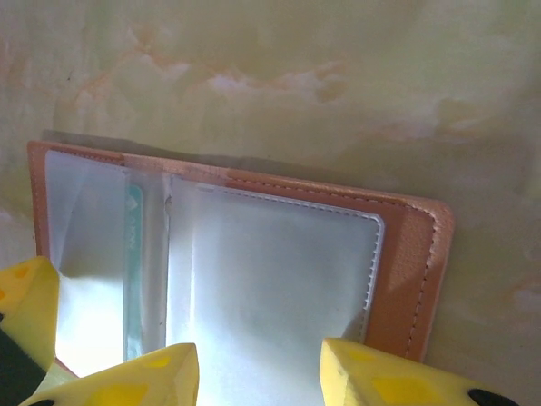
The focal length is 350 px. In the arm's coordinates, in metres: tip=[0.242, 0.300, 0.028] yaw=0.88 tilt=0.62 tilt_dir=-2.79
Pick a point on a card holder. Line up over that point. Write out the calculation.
Card holder: at (414, 264)
Where the gripper would land: (283, 336)
Error right in the picture ~ 0.034 m
Error up in the picture ~ 0.026 m
Picture right, in the arm's axes = (cos(yaw), sin(yaw)) = (cos(0.88), sin(0.88)) = (0.637, 0.771)
Picture up, in the arm's axes = (-sin(yaw), cos(yaw)) = (-0.771, 0.637)
Move = error right * picture right + error up * picture up = 0.034 * (0.637, 0.771) + 0.026 * (-0.771, 0.637) = (0.002, 0.043) m
New position = tip + move = (0.242, 0.300) + (0.002, 0.043) = (0.244, 0.343) m
Distance to move = sqrt(0.002**2 + 0.043**2) = 0.043 m
Already lined up (within 0.02 m)? 0.043 >= 0.02, so no
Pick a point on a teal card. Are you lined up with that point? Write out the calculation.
Teal card: at (134, 264)
Where the gripper would land: (283, 336)
Error right in the picture ~ -0.059 m
Error up in the picture ~ 0.016 m
Picture right, in the arm's axes = (cos(yaw), sin(yaw)) = (cos(0.88), sin(0.88)) = (0.637, 0.771)
Picture up, in the arm's axes = (-sin(yaw), cos(yaw)) = (-0.771, 0.637)
Move = error right * picture right + error up * picture up = -0.059 * (0.637, 0.771) + 0.016 * (-0.771, 0.637) = (-0.050, -0.035) m
New position = tip + move = (0.242, 0.300) + (-0.050, -0.035) = (0.192, 0.265) m
Distance to move = sqrt((-0.050)**2 + (-0.035)**2) = 0.061 m
Lined up (within 0.02 m)? 0.061 >= 0.02, so no
